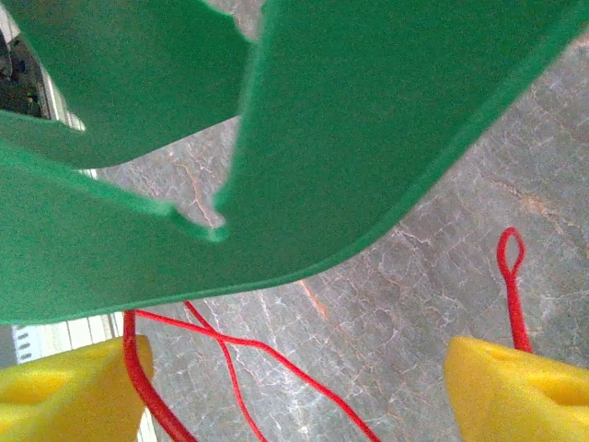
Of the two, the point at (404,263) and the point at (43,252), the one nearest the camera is the point at (43,252).
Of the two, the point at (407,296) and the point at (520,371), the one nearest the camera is the point at (520,371).
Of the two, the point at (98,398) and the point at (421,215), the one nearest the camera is the point at (98,398).
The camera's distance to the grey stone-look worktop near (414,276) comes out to 26 centimetres.
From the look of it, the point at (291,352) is 29 centimetres from the camera.
